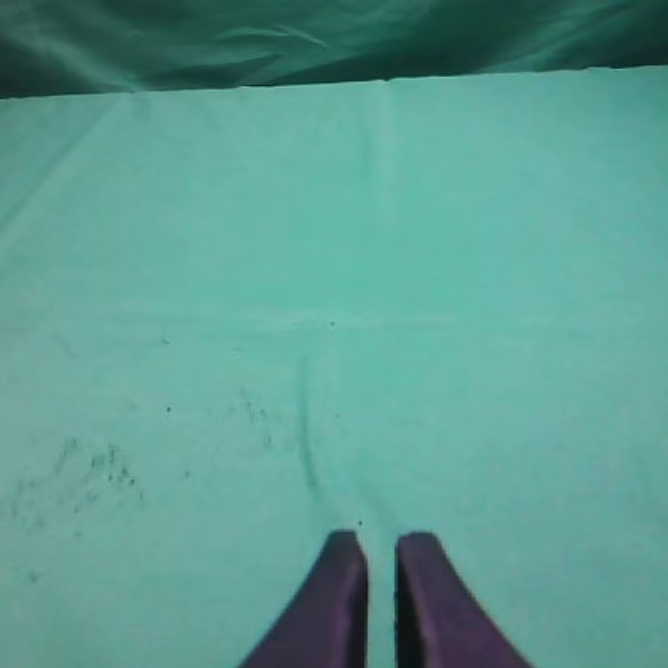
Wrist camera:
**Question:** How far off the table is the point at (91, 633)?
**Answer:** About 0.0 centimeters.

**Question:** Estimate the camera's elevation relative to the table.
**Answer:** About 23.0 centimeters.

